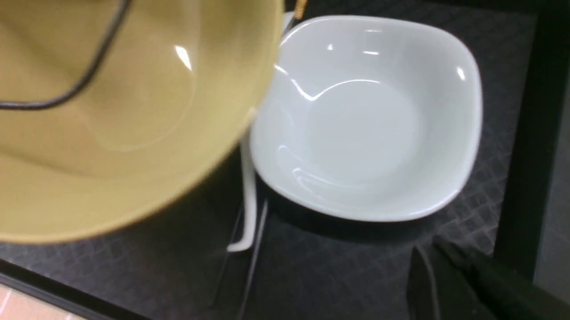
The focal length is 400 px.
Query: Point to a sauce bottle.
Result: Can't see any sauce bottle
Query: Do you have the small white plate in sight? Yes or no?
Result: Yes
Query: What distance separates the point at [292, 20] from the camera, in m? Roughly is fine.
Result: 0.31m
